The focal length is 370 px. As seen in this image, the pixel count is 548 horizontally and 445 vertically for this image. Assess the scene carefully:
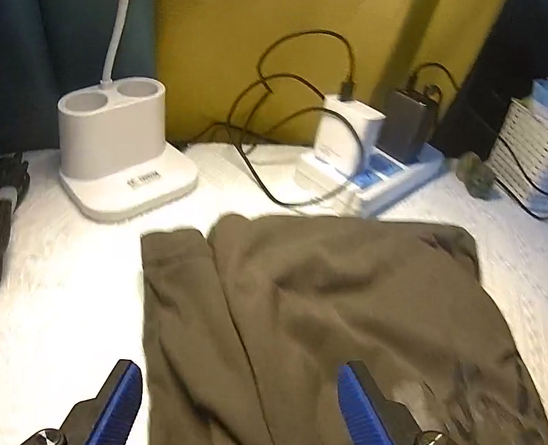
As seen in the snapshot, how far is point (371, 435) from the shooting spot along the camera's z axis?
0.079m

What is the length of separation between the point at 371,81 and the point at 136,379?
0.329 metres

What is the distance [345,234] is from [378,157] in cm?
14.4

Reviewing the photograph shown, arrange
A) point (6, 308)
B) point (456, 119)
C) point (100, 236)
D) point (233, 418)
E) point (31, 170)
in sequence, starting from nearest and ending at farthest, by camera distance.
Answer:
1. point (233, 418)
2. point (6, 308)
3. point (100, 236)
4. point (31, 170)
5. point (456, 119)

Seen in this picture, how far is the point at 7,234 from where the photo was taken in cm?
19.3

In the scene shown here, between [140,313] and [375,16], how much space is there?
306 mm

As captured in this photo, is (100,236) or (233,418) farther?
(100,236)

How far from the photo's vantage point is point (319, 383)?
6.16 inches

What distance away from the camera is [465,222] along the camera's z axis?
33.8 cm

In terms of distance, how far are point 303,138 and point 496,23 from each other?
266 mm

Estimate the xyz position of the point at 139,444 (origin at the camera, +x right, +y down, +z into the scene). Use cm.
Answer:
(-6.0, 10.0, 13.5)

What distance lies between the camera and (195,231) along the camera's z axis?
7.95 inches

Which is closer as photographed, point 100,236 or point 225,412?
point 225,412

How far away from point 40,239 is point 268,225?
0.520ft

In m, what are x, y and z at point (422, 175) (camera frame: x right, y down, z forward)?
(0.157, -0.053, 0.361)

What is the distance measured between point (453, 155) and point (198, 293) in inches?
16.31

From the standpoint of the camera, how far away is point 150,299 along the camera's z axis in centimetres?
18.6

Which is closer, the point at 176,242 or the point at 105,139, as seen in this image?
the point at 176,242

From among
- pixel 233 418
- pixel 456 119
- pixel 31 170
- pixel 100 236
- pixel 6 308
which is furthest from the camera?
pixel 456 119

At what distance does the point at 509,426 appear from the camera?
138 millimetres

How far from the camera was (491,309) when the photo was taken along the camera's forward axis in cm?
21.5

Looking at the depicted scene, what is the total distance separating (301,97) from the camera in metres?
0.339

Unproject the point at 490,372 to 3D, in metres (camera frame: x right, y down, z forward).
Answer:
(0.126, 0.079, 0.167)
